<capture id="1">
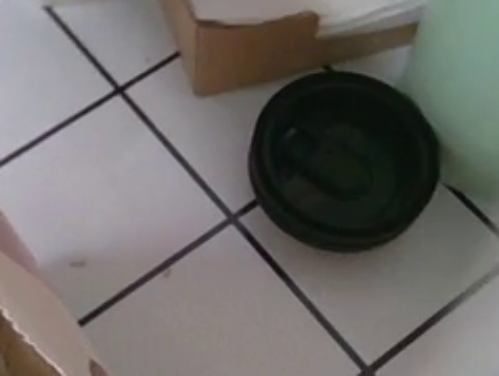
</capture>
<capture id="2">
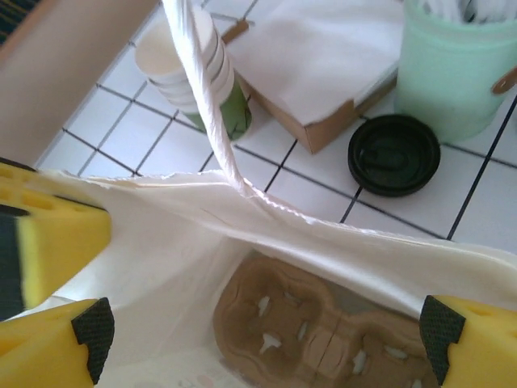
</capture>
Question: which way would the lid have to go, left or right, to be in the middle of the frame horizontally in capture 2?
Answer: left

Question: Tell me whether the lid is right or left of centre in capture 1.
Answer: right

